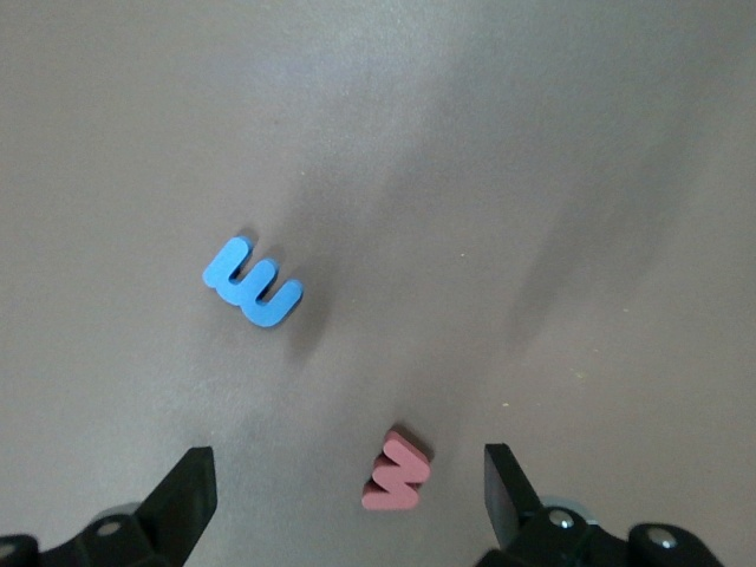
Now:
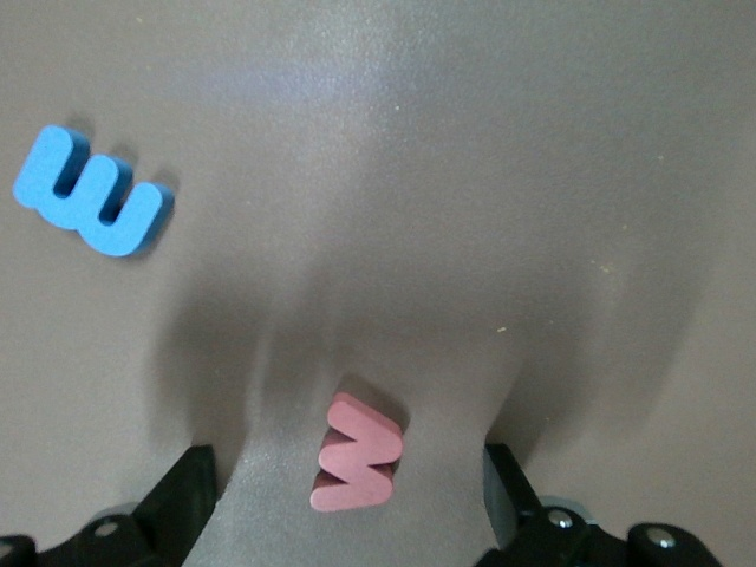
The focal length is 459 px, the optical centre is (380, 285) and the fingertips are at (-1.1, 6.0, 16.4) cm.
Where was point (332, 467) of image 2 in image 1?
[380, 480]
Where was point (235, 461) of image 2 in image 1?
[315, 469]
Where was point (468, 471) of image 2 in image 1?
[469, 493]
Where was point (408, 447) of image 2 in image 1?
[432, 472]
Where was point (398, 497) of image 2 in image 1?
[423, 506]
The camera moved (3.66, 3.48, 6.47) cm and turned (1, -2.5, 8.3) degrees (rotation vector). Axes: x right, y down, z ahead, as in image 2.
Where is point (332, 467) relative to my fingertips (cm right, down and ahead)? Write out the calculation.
In image 1: (380, 480)
Lens distortion: small
Without the rotation = (380, 480) rotated by (-1, 2.5, -8.3) degrees = (429, 486)
Disparity in x = 429 − 332 = 97 px
Pixels from centre = 429 − 380 = 49 px
Depth = (focal length × move right − pixels from centre × move ahead) ÷ disparity = (459 × 3.66 − 49 × 6.47) ÷ 97 = (1679.94 − 317.03) ÷ 97 = 1362.91 ÷ 97 = 14.1 cm
Right of the camera = (x − centre x) × depth ÷ focal length = (332 − 380) × 14.1 ÷ 459 = -1.5 cm
Down from the camera = (y − centre y) × depth ÷ focal length = (467 − 285) × 14.1 ÷ 459 = 5.6 cm
From the fingertips = (right, down, depth) − fingertips = (-1.5, 5.6, 14.1) − (-1.1, 6.0, 16.4) = (-0.4, -0.4, -2.3) cm
Between the fingers? yes
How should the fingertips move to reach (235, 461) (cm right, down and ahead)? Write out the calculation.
In image 1: (315, 469)
Lens distortion: small
Without the rotation = (315, 469) rotated by (-1, 2.5, -8.3) degrees = (363, 484)
Disparity in x = 363 − 235 = 128 px
Pixels from centre = 363 − 380 = -17 px
Depth = (focal length × move right − pixels from centre × move ahead) ÷ disparity = (459 × 3.66 − (-17) × 6.47) ÷ 128 = (1679.94 − (-109.99)) ÷ 128 = 1789.93 ÷ 128 = 14.0 cm
Right of the camera = (x − centre x) × depth ÷ focal length = (235 − 380) × 14.0 ÷ 459 = -4.4 cm
Down from the camera = (y − centre y) × depth ÷ focal length = (461 − 285) × 14.0 ÷ 459 = 5.4 cm
From the fingertips = (right, down, depth) − fingertips = (-4.4, 5.4, 14.0) − (-1.1, 6.0, 16.4) = (-3.3, -0.6, -2.4) cm
Between the fingers? maybe
